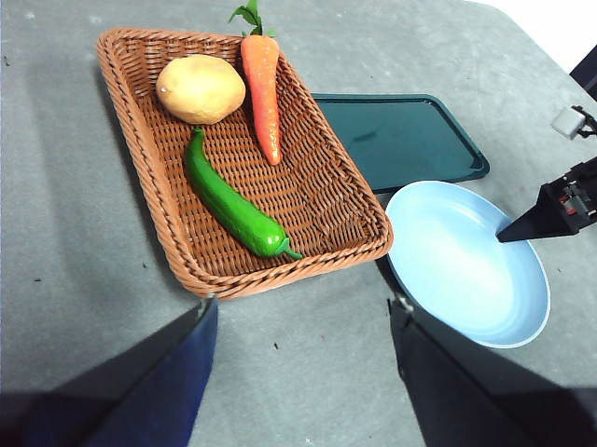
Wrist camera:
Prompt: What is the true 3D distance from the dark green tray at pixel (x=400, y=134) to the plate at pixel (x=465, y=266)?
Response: 19.9 cm.

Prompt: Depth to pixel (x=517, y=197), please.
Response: 58.8 cm.

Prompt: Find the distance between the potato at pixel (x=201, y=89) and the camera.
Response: 38.5 cm.

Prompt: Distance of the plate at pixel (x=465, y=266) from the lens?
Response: 46.9 cm.

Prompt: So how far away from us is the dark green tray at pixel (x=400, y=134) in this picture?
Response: 56.5 cm.

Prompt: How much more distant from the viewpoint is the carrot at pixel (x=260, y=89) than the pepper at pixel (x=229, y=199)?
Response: 7.9 cm.

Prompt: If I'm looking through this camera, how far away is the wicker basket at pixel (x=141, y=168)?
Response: 31.1 cm.

